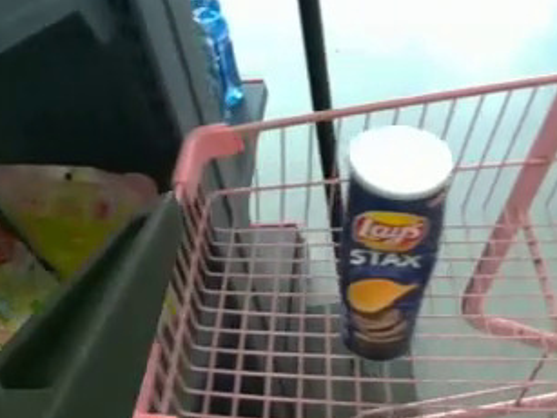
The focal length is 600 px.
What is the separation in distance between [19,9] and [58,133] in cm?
21.9

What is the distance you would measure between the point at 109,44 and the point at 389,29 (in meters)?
1.911

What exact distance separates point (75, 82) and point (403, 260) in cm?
32.4

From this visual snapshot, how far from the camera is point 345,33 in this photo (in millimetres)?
2288

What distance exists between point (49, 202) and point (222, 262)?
0.168 meters

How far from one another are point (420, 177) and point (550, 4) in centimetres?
225.0

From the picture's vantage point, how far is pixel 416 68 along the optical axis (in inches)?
80.92

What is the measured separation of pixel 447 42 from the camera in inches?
84.33

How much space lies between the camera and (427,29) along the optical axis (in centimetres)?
222.1

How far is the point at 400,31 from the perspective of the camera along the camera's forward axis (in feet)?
7.373

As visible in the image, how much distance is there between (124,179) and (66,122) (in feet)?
0.264

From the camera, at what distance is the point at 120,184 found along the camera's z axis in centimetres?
55.1

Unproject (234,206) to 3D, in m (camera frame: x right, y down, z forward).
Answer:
(-0.045, -0.002, 0.651)

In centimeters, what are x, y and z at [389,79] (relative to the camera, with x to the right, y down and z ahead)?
(38.2, -44.6, 203.3)

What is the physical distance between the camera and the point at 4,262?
0.525 metres

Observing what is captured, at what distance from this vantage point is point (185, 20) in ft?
1.980

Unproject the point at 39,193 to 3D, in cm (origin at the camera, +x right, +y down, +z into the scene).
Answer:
(-21.5, -1.3, 57.3)

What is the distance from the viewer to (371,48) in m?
2.191
